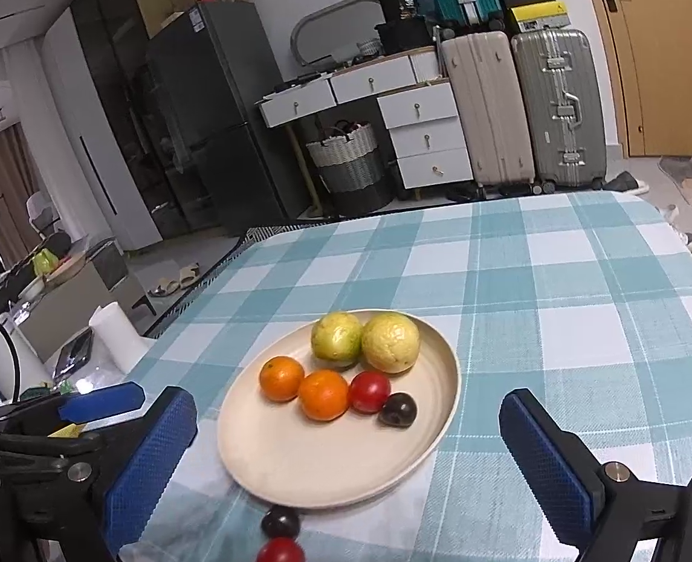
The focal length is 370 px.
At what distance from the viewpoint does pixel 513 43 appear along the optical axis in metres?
1.213

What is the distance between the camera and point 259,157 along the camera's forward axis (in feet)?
6.367

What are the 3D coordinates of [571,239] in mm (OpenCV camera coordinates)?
(267, -51, 381)

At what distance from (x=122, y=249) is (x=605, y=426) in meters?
3.741

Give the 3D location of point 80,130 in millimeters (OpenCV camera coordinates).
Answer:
(-2319, -1338, 2435)

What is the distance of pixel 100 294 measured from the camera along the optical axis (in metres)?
1.093

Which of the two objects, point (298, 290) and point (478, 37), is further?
point (478, 37)

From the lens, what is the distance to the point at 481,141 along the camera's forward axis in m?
1.507

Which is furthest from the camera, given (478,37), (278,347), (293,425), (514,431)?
(478,37)

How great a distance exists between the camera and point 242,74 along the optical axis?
1.799 meters

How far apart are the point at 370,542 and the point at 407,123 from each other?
168.9cm

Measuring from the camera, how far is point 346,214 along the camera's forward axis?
6.460 ft

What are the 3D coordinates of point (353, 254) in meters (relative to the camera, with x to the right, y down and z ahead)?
(0.011, -0.038, 0.527)

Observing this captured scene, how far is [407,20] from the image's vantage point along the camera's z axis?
1.344 meters

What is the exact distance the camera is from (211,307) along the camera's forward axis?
0.533 meters

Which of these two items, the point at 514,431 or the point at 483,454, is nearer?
the point at 514,431

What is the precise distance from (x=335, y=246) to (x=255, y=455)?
36.5cm

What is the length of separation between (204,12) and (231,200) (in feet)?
3.876

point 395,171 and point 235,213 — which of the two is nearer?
point 395,171

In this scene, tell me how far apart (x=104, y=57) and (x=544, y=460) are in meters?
3.166

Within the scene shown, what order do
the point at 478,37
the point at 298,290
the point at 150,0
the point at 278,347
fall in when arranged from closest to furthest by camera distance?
the point at 278,347 < the point at 298,290 < the point at 478,37 < the point at 150,0

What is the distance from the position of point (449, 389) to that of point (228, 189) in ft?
7.084

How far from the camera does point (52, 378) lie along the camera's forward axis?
68.7cm
